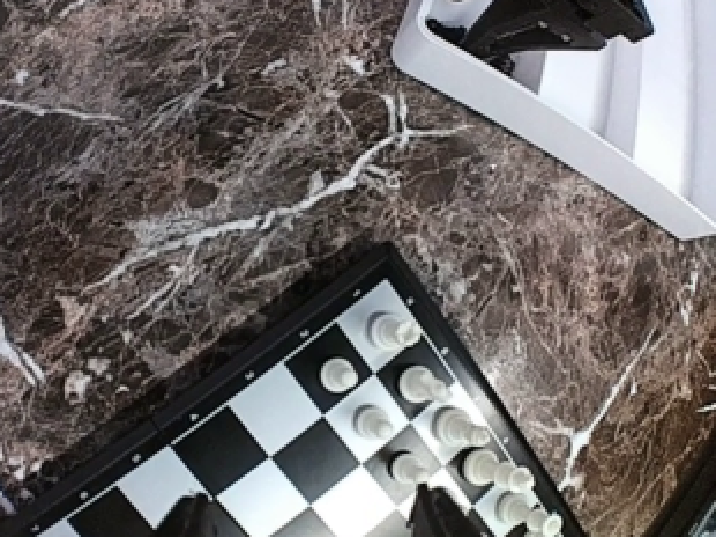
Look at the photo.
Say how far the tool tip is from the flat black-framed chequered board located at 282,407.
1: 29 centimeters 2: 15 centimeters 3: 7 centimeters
2: 15 centimeters
